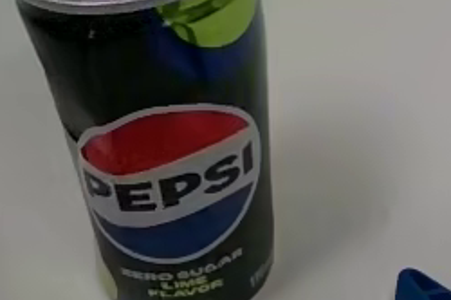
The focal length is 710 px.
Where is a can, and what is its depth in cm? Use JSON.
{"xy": [152, 42], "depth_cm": 13.3}
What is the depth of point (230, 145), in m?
0.155
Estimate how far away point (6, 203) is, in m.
0.238
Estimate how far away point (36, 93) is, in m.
0.285
